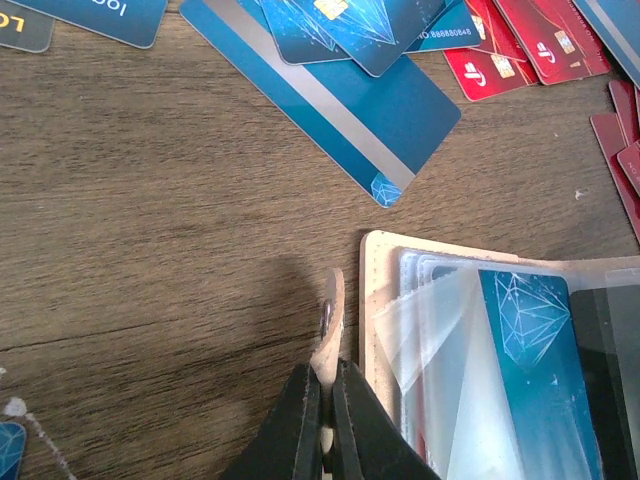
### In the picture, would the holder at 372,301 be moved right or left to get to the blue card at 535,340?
right

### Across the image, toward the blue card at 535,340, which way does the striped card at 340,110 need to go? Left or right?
right

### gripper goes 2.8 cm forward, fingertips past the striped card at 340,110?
nope

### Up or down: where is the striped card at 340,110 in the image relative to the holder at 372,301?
up

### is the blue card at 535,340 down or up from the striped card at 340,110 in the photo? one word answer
down

